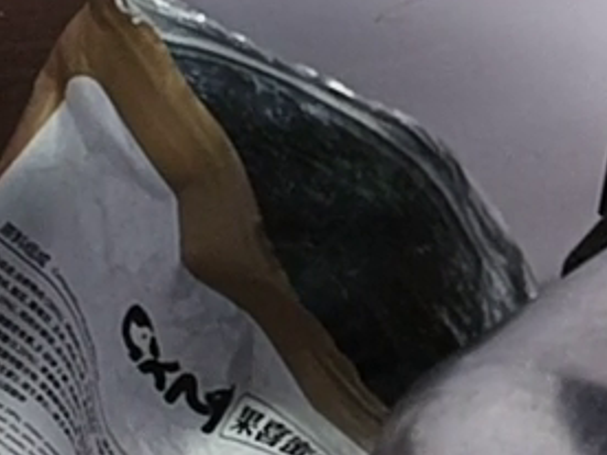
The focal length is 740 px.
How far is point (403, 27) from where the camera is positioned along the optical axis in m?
0.74

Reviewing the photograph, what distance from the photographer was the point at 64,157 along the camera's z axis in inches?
8.76

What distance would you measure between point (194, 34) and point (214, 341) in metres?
0.09

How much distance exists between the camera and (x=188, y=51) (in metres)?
0.22

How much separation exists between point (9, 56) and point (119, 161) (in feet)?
1.47

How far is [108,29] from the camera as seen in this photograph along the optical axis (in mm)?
203

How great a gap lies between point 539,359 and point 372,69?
685 millimetres

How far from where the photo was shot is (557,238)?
0.73 meters

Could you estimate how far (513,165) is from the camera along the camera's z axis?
0.73m

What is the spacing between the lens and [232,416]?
7.89 inches

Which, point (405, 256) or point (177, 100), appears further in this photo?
point (405, 256)

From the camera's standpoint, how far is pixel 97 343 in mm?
216

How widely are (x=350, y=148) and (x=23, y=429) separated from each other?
0.15 m

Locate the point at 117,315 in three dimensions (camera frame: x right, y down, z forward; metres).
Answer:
(-0.053, 0.024, 0.206)

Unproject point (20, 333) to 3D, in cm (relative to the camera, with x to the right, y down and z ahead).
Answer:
(-9.5, 3.4, 23.5)

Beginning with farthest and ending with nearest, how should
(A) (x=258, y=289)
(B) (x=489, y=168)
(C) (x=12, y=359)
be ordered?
(B) (x=489, y=168) → (C) (x=12, y=359) → (A) (x=258, y=289)

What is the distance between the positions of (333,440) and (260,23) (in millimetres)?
676

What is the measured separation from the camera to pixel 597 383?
4.27 inches

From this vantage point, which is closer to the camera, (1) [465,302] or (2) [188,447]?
(2) [188,447]

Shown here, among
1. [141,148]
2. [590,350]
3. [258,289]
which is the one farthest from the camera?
[141,148]

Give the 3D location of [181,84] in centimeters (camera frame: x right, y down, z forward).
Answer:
(-3.4, -3.8, 19.7)

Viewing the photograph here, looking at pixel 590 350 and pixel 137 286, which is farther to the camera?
pixel 137 286

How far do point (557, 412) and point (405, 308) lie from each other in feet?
0.48
